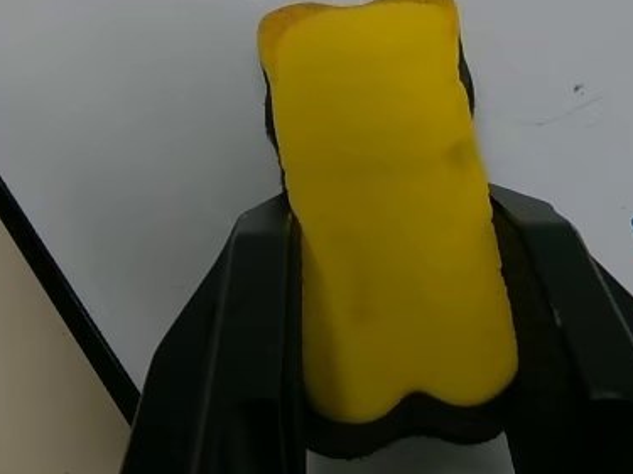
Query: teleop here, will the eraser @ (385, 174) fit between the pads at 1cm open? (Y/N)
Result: N
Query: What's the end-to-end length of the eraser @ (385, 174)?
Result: Roughly 6cm
